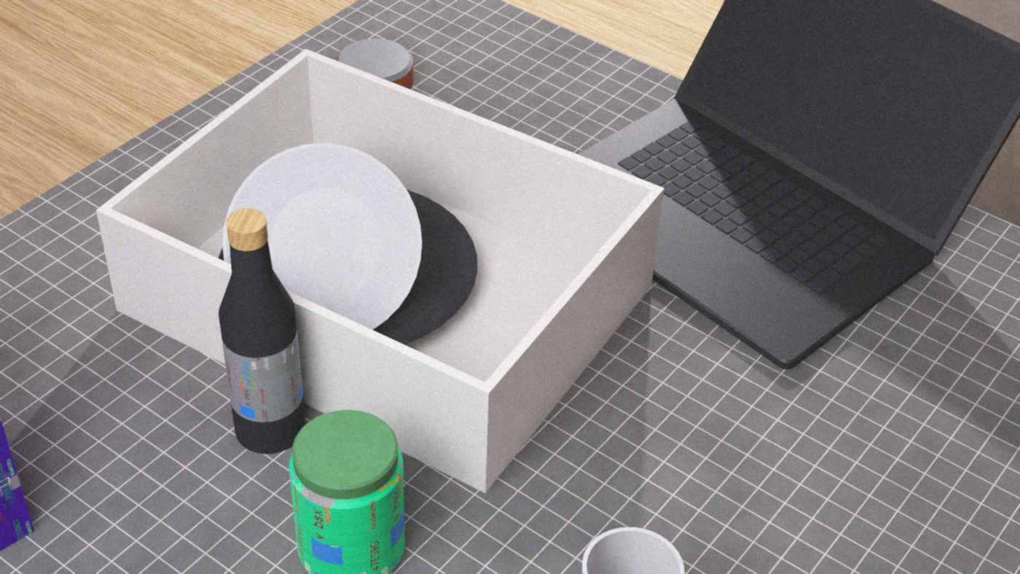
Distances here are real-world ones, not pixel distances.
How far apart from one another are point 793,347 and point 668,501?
0.212 metres

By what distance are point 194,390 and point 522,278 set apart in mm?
325

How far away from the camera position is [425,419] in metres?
1.204

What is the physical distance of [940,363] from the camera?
1.349 metres

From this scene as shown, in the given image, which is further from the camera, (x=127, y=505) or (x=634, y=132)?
(x=634, y=132)

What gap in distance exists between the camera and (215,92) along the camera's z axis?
1622 millimetres

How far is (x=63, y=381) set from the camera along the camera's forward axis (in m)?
1.298

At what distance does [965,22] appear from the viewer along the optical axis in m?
1.435

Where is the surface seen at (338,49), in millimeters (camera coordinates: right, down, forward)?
(-196, -271, 1691)

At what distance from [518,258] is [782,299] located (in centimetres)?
25.4

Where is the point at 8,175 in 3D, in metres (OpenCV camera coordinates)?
(-0.842, -0.188, 2.488)

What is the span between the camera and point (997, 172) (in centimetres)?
242.9

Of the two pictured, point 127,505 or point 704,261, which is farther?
point 704,261

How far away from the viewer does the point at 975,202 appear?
2.488 meters

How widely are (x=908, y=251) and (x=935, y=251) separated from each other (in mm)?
26

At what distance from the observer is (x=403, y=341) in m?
1.312

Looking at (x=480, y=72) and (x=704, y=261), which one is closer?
(x=704, y=261)
